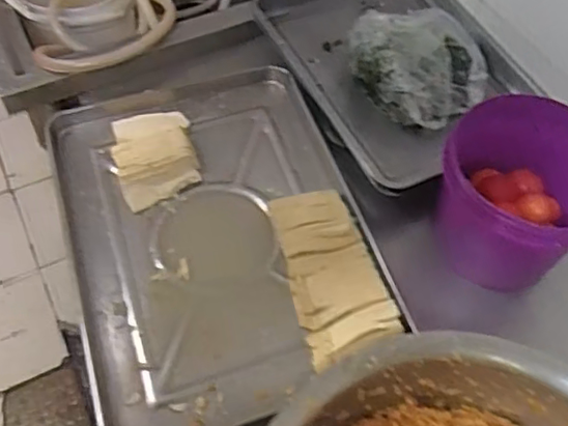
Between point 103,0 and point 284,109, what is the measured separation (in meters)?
0.45

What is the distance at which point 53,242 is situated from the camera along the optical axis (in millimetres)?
1661

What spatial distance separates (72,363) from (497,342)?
1142mm

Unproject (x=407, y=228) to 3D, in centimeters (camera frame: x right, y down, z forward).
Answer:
(19.7, 2.3, 96.5)

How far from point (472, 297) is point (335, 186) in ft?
0.86

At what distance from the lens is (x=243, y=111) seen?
1044mm

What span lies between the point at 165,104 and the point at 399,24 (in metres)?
0.41

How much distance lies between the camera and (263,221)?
930 millimetres

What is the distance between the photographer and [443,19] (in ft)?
3.24

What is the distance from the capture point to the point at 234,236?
921 millimetres

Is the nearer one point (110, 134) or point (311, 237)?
point (311, 237)

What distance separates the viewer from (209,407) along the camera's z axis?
79.0 centimetres

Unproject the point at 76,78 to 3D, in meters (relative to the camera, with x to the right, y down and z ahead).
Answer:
(-0.332, -0.219, 1.021)

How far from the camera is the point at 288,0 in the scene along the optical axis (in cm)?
111.2

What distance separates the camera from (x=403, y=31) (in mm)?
990

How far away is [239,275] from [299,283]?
0.09 m

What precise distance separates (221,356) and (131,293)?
0.16m

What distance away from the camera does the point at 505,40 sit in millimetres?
1080

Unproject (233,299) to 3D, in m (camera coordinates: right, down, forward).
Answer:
(-0.066, 0.118, 0.874)
